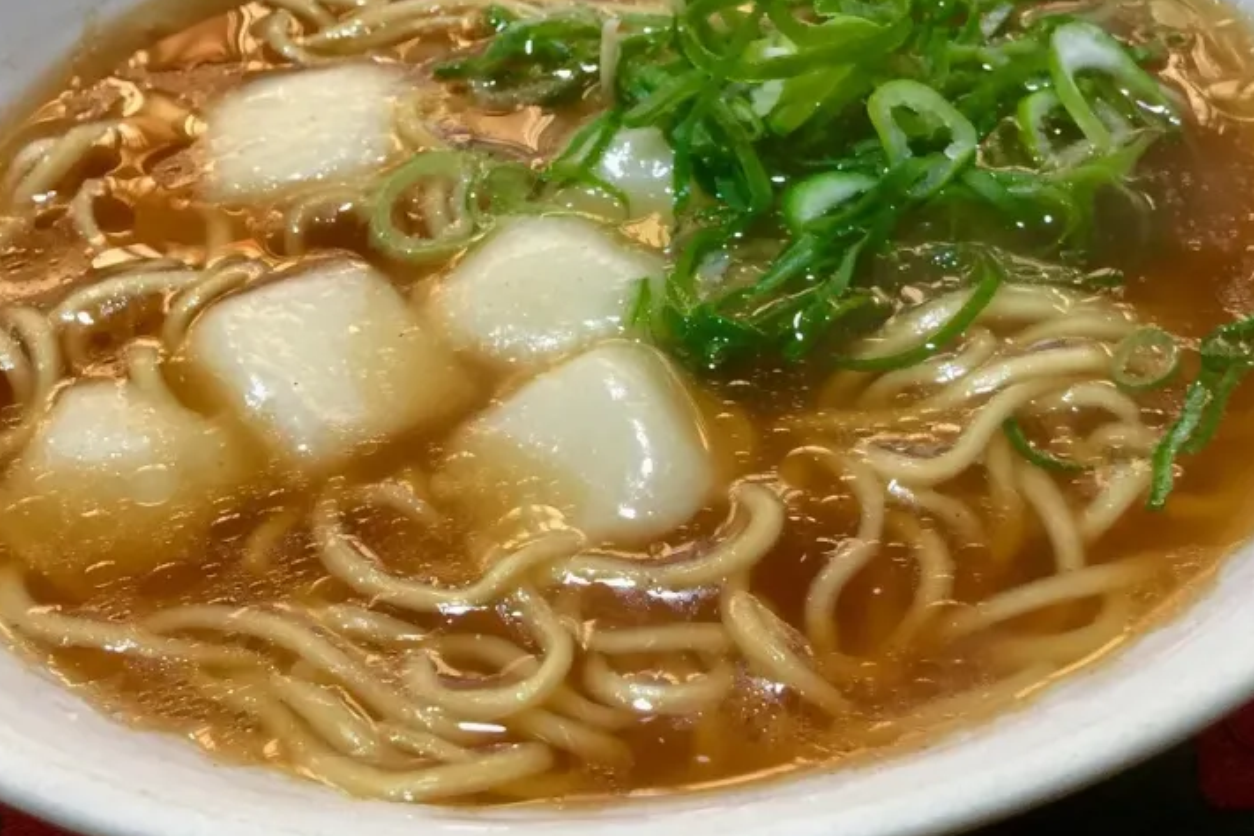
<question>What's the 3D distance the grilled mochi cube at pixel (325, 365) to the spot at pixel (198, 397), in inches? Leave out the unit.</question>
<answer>0.6</answer>
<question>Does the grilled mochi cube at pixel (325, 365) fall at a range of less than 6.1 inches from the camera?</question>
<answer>No</answer>
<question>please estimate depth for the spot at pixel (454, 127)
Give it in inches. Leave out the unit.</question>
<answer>11.3</answer>
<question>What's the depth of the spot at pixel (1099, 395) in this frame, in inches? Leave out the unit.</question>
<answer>9.8</answer>
